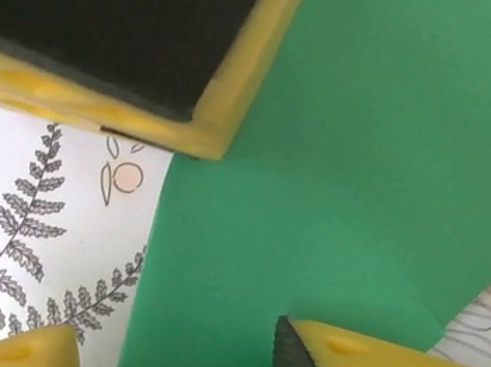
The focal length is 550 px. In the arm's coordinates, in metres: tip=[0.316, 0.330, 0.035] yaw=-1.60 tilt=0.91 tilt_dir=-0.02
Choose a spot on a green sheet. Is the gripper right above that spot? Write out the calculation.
Green sheet: at (432, 115)
Where the gripper would land: (181, 359)
Gap right in the picture ≈ 0.062 m
Gap up in the picture ≈ 0.055 m
Picture right, in the arm's axes = (cos(yaw), sin(yaw)) = (cos(-1.60), sin(-1.60)) = (-0.029, -1.000)
Picture up, in the arm's axes = (-sin(yaw), cos(yaw)) = (1.000, -0.029)
Move = gap right × picture right + gap up × picture up = 0.062 × (-0.029, -1.000) + 0.055 × (1.000, -0.029) = (0.053, -0.064) m
Target = tip + move = (0.316, 0.330) + (0.053, -0.064) = (0.369, 0.266) m
Length of the move = √(0.053² + (-0.064)²) = 0.083 m
Lined up (within 0.02 m)? 0.083 ≥ 0.02, so no
